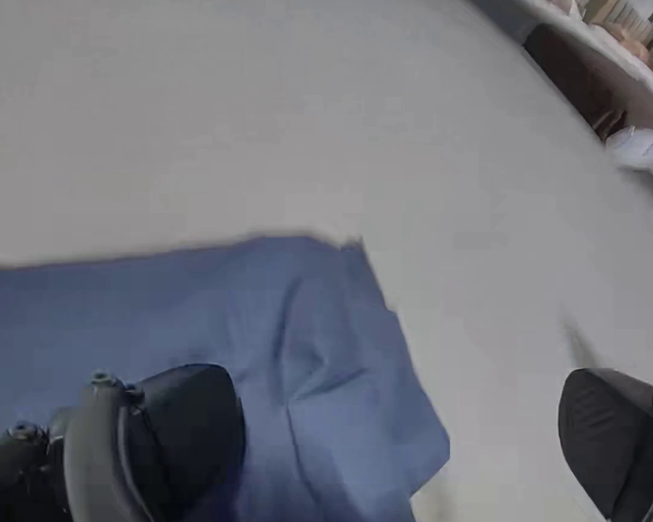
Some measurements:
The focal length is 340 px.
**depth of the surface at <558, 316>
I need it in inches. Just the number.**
10.0

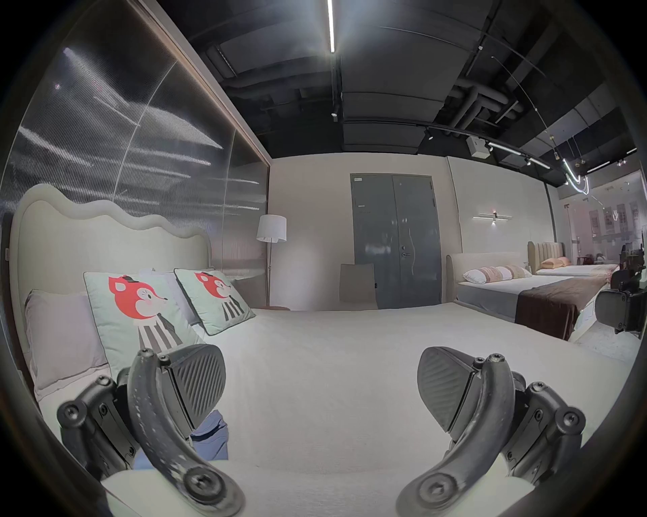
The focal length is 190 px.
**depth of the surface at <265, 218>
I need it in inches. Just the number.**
86.5

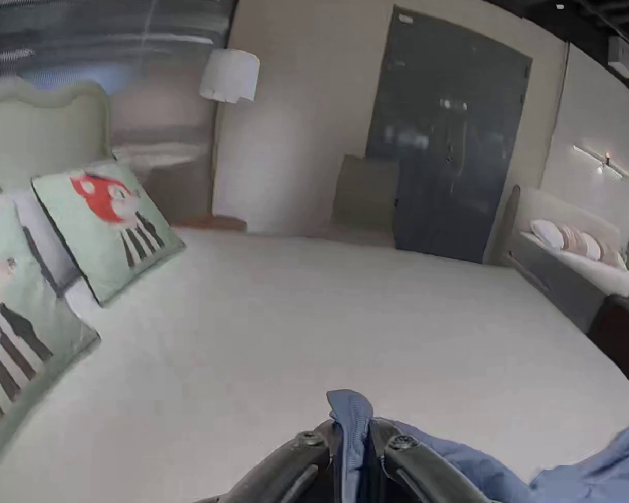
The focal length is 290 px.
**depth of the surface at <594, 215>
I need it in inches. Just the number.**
93.2

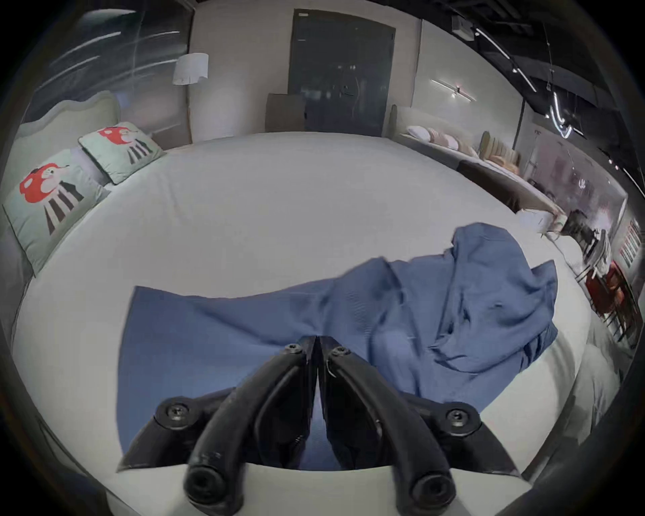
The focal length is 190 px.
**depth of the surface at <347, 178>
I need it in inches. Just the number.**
14.9

